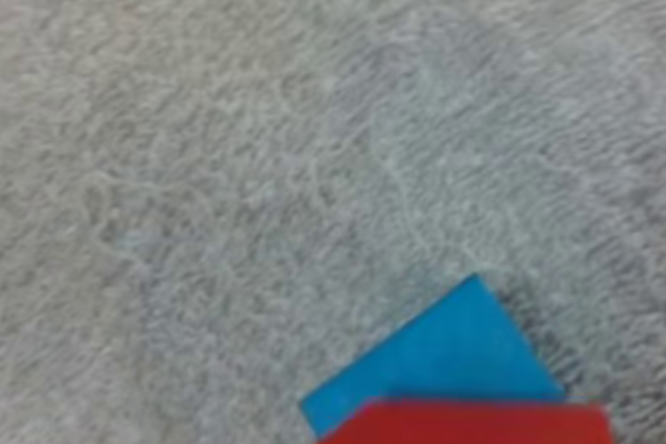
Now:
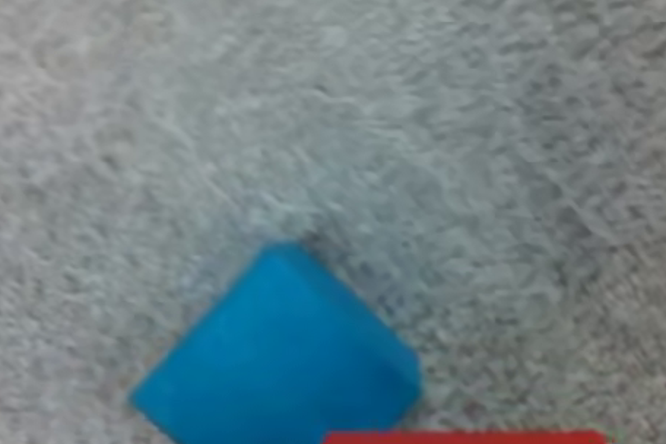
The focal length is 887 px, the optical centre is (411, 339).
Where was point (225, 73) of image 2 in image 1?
[451, 129]
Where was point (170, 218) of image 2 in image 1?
[366, 257]
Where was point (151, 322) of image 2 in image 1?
[322, 354]
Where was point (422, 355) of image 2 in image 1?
hidden
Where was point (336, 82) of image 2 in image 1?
[557, 153]
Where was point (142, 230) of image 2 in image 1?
[338, 262]
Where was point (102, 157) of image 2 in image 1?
[319, 188]
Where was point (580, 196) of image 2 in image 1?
out of view
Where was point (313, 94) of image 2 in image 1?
[532, 160]
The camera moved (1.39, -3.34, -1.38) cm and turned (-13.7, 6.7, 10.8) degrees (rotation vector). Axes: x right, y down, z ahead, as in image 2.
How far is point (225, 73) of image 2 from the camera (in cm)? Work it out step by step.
Match in image 1: (451, 129)
Lens distortion: small
Without the rotation = (451, 129) rotated by (13.7, -6.7, -10.8) degrees = (281, -108)
Disparity in y = -108 − 73 = -181 px
Pixels from centre = -108 − 339 = -447 px
Depth = (focal length × move down − pixels from centre × move ahead) / disparity = (887 × (-3.34) − (-447) × (-1.38)) / (-181) = (-2962.58 − 616.86) / (-181) = -3579.44 / (-181) = 19.8 cm
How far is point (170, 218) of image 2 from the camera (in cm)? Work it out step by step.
Match in image 1: (366, 257)
Lens distortion: small
Without the rotation = (366, 257) rotated by (13.7, -6.7, -10.8) degrees = (219, 53)
Disparity in y = 53 − 218 = -165 px
Pixels from centre = 53 − 339 = -286 px
Depth = (focal length × move down − pixels from centre × move ahead) / disparity = (887 × (-3.34) − (-286) × (-1.38)) / (-165) = (-2962.58 − 394.68) / (-165) = -3357.26 / (-165) = 20.3 cm
